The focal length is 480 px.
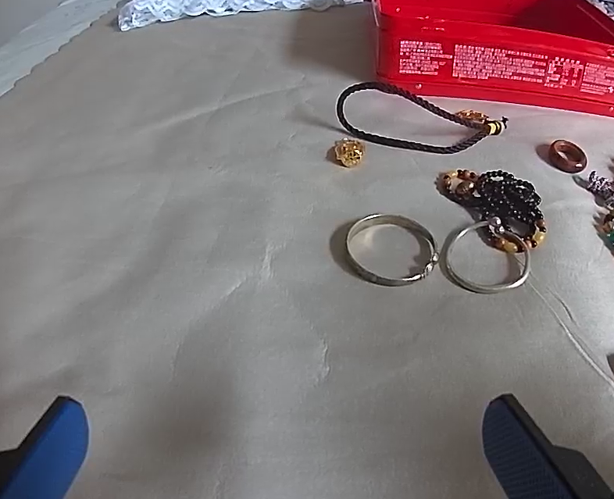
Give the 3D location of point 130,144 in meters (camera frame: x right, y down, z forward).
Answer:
(-0.132, -0.080, 0.339)

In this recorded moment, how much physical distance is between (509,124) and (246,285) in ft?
0.801

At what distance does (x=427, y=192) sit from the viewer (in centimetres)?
28.1

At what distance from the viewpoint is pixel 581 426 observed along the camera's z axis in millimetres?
170

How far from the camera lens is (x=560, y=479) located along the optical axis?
0.229 ft

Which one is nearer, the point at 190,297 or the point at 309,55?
the point at 190,297

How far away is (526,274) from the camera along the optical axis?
0.229m

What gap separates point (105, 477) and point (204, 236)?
14.0 centimetres

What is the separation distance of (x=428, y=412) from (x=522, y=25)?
0.538m

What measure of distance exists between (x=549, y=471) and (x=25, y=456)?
0.098 metres

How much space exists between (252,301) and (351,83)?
0.242 meters

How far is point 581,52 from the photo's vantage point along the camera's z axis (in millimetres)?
326

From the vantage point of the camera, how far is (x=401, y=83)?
37.2cm

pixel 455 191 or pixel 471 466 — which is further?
pixel 455 191

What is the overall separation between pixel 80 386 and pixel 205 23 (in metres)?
0.499

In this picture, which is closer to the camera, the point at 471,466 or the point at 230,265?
the point at 471,466

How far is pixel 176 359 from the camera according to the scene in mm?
205

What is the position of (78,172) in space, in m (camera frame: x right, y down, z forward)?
(-0.166, -0.058, 0.319)

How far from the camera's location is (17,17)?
34.80 inches

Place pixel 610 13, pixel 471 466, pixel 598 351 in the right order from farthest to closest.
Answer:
pixel 610 13 > pixel 598 351 > pixel 471 466

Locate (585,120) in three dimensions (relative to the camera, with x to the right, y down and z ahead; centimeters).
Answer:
(23.9, -11.2, 35.1)

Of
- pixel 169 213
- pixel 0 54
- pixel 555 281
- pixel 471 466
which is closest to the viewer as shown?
pixel 471 466

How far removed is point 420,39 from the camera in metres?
0.343
